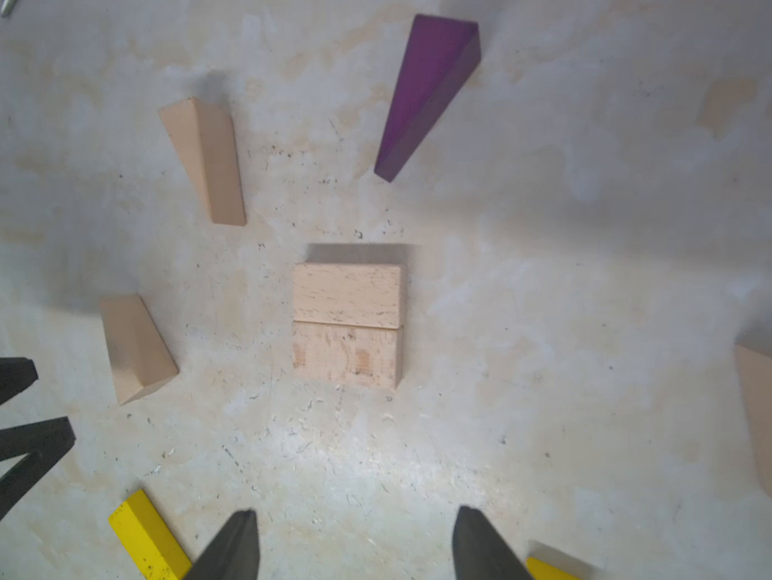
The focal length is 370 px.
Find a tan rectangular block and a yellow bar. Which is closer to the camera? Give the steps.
Tan rectangular block: at (345, 355), depth ~ 19.4 cm
Yellow bar: at (138, 524), depth ~ 27.2 cm
Comparison: 19.4 < 27.2
Closer to the camera: tan rectangular block
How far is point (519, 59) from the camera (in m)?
0.16
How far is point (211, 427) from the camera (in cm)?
25.4
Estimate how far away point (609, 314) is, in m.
0.16
